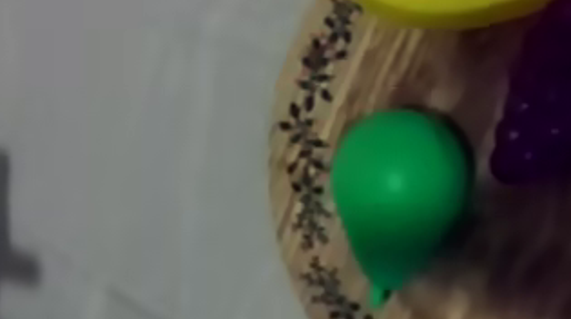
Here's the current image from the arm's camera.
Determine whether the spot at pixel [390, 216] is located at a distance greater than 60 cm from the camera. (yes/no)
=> No
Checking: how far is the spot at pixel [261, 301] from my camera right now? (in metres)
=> It's about 0.402 m away.
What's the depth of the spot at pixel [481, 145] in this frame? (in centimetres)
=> About 33.5 cm.
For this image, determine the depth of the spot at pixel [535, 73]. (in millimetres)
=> Its depth is about 280 mm.
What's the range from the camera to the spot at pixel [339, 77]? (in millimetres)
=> Approximately 372 mm.
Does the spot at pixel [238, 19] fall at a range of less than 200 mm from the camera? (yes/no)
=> No
